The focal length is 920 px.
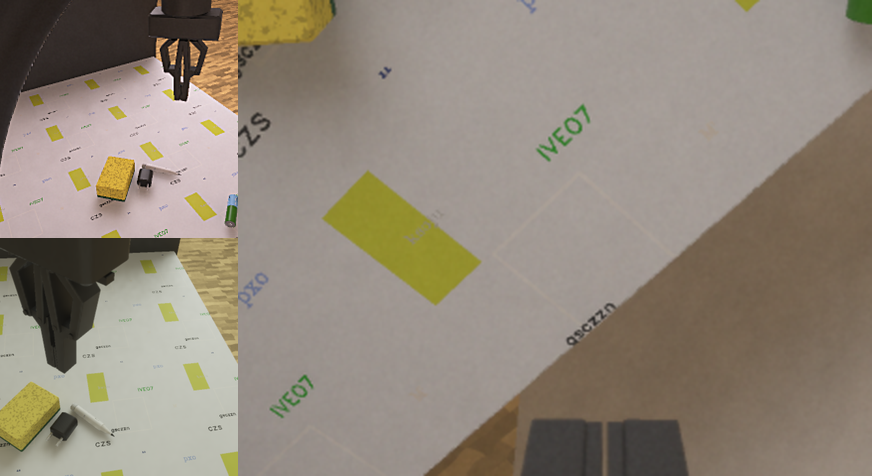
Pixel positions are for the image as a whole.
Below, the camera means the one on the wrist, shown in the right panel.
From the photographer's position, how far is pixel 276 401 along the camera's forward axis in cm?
47.7

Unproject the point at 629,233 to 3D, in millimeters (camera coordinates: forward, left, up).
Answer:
(428, -35, 2)

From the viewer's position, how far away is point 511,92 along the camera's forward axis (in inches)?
15.60

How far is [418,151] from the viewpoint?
0.41 m

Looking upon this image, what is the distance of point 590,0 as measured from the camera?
14.83 inches

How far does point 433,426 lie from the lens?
0.48 m

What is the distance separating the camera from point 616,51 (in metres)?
0.39

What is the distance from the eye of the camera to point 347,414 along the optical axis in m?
0.48

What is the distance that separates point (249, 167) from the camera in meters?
0.41

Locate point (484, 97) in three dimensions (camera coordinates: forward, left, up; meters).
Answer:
(0.398, 0.031, 0.060)

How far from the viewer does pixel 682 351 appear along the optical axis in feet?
3.15
